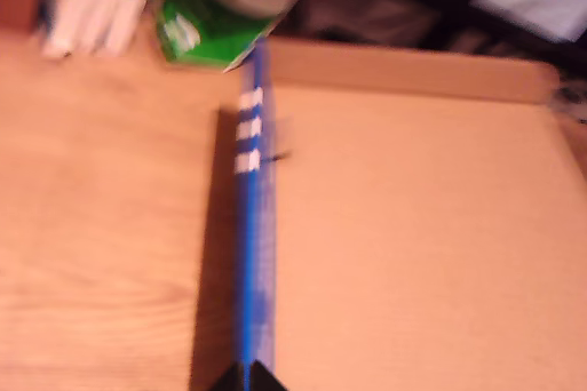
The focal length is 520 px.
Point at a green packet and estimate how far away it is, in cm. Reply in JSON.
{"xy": [199, 32], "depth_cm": 43.2}
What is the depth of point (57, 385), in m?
0.242
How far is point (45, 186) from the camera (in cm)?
30.5
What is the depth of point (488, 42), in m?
0.392
